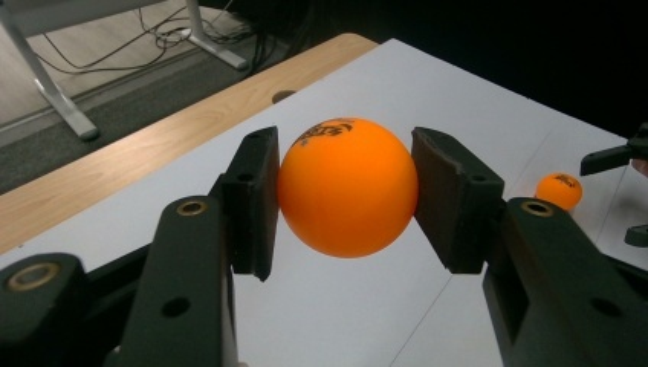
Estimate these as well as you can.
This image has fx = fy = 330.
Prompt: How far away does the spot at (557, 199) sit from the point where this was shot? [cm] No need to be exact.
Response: ~34 cm

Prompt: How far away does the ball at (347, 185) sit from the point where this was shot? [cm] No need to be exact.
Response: ~9 cm

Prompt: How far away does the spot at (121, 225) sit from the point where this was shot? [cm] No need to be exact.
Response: ~31 cm

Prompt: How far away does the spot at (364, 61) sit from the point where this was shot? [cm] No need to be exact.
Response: ~54 cm

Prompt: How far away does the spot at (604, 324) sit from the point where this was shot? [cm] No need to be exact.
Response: ~5 cm

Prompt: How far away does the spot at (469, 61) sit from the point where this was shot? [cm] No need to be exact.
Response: ~119 cm

